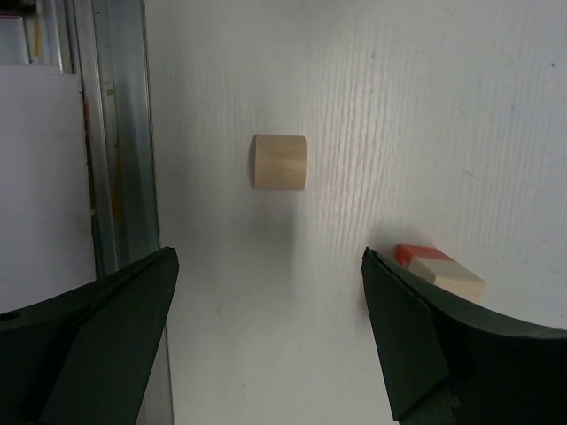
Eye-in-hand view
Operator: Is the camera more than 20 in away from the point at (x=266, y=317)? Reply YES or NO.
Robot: NO
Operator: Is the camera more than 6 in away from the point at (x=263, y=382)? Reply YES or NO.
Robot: YES
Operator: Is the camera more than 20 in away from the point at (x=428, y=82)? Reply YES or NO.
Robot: NO
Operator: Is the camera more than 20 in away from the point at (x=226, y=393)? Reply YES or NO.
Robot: NO
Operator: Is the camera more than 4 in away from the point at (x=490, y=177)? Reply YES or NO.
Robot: YES
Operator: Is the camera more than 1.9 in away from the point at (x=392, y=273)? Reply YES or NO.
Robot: YES
